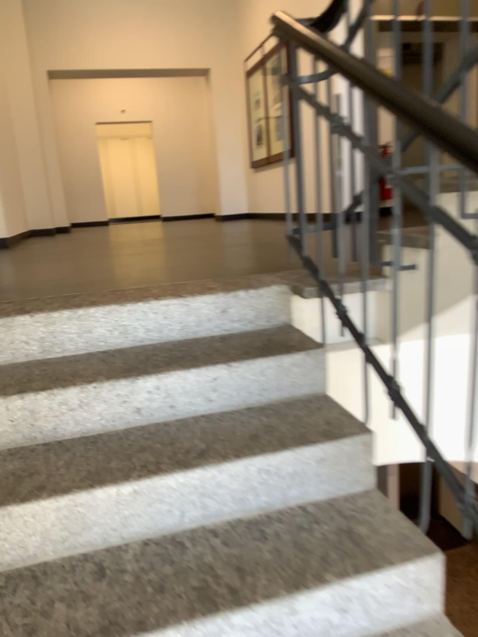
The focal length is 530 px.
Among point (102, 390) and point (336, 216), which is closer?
point (102, 390)

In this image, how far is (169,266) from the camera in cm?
259

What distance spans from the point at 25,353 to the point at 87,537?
2.27ft

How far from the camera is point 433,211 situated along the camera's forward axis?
1186 millimetres

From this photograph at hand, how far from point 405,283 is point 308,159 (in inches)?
21.9

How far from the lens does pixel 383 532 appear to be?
4.14ft

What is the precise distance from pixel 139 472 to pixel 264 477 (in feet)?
1.04

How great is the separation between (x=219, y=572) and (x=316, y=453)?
388mm

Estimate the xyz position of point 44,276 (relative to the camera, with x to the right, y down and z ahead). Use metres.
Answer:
(-0.92, -0.17, 2.50)

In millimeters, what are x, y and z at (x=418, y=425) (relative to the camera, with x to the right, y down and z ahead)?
(447, 283, 1306)

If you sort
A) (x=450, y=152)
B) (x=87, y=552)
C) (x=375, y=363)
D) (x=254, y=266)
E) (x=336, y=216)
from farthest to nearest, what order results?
(x=254, y=266), (x=336, y=216), (x=375, y=363), (x=87, y=552), (x=450, y=152)

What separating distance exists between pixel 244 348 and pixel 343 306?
45cm

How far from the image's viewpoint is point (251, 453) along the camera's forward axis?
4.48 feet

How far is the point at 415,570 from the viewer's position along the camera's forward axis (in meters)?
1.16

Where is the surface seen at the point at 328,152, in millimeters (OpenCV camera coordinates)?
(320, -563, 1857)

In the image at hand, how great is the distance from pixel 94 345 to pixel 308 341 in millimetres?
724

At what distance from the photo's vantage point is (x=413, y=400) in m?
1.80

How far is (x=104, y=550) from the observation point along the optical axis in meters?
1.27

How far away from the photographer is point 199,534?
1.30 metres

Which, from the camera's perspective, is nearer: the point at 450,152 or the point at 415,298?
the point at 450,152

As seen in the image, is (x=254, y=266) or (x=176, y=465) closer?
(x=176, y=465)

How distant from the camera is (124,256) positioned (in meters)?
3.11

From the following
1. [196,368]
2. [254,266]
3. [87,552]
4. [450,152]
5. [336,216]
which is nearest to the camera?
[450,152]
